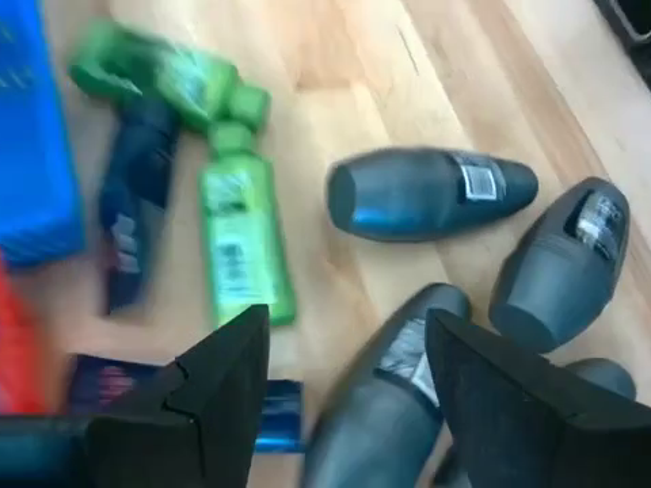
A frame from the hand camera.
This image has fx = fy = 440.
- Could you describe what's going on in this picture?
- A dark two-fingered gripper reaches over a light wooden surface scattered with objects. Several dark grey bottles lie on the right, while green bottles and dark blue packets lie on the left. Parts of something bright blue and something red show at the left edge.
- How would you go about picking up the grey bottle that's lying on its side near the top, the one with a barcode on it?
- Close the fingers across its narrower width, around the middle of its body, and lift it gently so the smooth, tapered shape doesn't slip.
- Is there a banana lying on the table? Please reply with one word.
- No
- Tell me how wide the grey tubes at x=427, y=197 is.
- Around 4.3 cm across.
